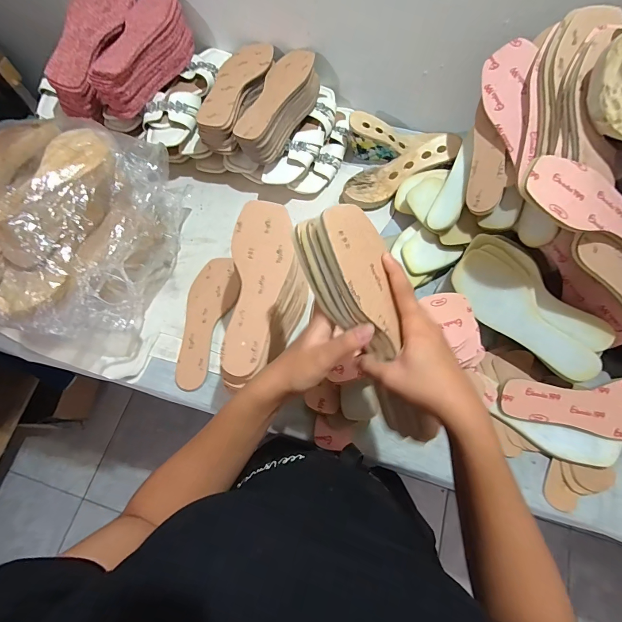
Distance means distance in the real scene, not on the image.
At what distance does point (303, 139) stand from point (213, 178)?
210 mm

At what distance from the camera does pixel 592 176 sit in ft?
1.354

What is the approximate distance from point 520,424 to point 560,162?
0.363m

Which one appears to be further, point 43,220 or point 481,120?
point 481,120

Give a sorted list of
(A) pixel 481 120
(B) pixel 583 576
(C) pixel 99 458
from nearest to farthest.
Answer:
1. (A) pixel 481 120
2. (B) pixel 583 576
3. (C) pixel 99 458

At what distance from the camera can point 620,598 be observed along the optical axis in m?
1.108

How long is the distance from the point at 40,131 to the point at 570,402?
871 millimetres

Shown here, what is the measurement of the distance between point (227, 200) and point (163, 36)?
0.972 ft

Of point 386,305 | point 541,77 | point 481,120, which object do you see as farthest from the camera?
point 481,120

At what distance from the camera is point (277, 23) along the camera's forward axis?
670 mm

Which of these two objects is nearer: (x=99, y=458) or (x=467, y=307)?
(x=467, y=307)

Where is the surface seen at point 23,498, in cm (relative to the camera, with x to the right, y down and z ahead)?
(-102.2, 66.6, 120.4)

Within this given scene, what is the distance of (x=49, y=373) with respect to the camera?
114.9 cm

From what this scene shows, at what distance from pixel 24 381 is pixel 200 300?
0.960 m

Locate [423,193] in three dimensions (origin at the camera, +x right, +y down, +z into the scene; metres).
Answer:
(0.203, -0.213, 0.613)

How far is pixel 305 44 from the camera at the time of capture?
26.63 inches

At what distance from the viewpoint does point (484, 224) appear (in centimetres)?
54.4

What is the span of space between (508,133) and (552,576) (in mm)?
534

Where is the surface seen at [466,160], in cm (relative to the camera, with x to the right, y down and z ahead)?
(25.7, -24.8, 55.7)

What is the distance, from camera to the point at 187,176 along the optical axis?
2.394 ft

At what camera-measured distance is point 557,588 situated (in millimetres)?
259

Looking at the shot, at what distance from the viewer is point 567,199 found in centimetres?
39.8

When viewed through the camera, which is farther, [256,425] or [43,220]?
[43,220]
